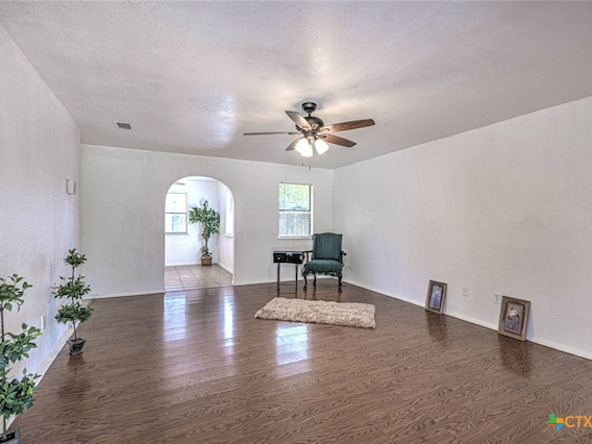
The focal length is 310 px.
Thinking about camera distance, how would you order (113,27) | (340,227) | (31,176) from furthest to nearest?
(340,227) > (31,176) > (113,27)

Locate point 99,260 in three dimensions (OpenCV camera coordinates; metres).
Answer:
(-3.20, 0.62, 5.07)

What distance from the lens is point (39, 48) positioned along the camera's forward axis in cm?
216

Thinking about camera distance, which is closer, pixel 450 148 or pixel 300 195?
pixel 450 148

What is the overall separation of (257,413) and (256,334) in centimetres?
144

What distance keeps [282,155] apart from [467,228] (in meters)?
3.22

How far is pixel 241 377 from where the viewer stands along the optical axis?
2506 mm

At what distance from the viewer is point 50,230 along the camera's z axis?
2.92 meters

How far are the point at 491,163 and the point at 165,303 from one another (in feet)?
16.1

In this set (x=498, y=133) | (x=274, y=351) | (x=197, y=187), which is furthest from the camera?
(x=197, y=187)

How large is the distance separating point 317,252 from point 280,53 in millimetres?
4313

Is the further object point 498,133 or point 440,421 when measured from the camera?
point 498,133

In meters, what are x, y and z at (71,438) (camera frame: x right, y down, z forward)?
(-1.31, 1.26, 1.82)

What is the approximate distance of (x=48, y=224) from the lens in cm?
285

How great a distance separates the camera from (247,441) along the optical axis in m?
1.79

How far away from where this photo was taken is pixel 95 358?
9.45ft

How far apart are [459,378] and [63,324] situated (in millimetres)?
4014

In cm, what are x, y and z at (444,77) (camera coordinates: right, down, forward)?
(121, -118, 249)

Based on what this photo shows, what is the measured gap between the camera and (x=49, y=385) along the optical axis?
2.41 metres

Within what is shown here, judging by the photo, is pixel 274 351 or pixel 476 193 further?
pixel 476 193

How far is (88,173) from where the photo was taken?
5000 millimetres

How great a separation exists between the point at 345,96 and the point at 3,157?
8.50 ft

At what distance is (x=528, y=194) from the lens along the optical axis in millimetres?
3318
